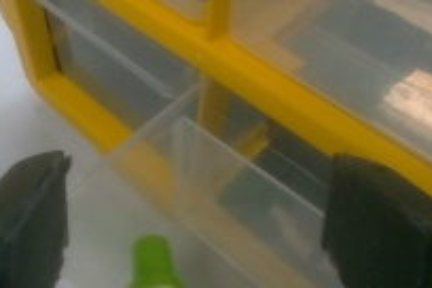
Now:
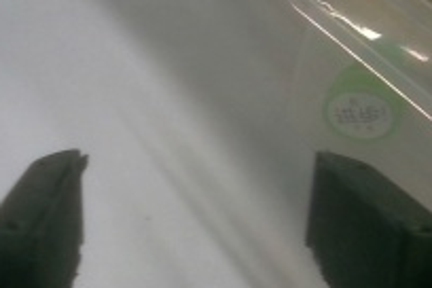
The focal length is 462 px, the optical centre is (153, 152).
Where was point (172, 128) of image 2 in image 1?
out of view
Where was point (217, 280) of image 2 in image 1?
out of view
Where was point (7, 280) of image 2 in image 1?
on the gripper
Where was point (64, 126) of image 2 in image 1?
out of view
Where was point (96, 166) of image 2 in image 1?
out of view
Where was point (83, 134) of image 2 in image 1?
out of view
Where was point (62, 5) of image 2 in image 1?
out of view
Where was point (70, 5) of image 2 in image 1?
out of view
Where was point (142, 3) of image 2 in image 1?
out of view
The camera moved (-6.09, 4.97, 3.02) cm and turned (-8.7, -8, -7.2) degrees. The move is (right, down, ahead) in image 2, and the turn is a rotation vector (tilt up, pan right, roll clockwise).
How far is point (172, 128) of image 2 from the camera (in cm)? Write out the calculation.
In image 1: out of view, so can't triangulate
Depth by eye ≈ 20.5 cm
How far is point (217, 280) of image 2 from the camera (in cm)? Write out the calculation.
In image 1: out of view, so can't triangulate
Depth by eye ≈ 17.2 cm
